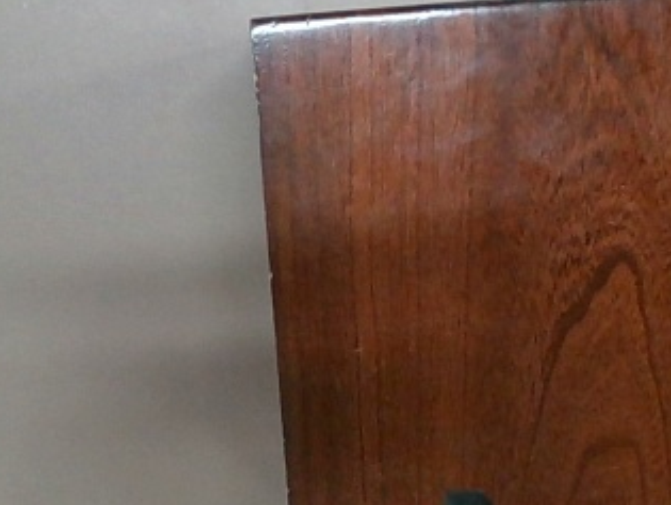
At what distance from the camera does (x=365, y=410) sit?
0.387 m

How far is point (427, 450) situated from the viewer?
395 millimetres

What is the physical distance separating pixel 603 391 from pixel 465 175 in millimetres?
120

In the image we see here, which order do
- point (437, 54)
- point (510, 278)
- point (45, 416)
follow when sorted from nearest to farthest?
point (437, 54), point (510, 278), point (45, 416)

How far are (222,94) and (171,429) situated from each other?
24.5 centimetres

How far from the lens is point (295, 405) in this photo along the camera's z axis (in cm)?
38.4

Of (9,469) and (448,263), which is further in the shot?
(9,469)

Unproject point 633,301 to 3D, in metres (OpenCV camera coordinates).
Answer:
(0.133, 0.022, 0.388)

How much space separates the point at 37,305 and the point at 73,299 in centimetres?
2.7

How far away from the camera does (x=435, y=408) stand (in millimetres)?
390

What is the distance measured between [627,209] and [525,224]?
4.6 centimetres

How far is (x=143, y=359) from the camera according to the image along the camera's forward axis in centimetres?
58.8

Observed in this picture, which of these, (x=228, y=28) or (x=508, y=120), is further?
(x=228, y=28)

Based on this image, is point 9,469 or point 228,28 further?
point 9,469

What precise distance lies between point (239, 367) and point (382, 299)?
24.4 centimetres

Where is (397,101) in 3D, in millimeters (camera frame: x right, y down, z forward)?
(26, -66, 359)

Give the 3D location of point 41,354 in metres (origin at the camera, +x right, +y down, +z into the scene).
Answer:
(-0.212, 0.074, 0.581)

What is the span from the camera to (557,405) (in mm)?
395

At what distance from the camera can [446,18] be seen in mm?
354

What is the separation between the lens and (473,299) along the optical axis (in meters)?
0.381

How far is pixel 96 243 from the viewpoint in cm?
56.8

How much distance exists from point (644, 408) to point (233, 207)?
29.2cm

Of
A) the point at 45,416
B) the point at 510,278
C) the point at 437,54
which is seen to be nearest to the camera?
the point at 437,54
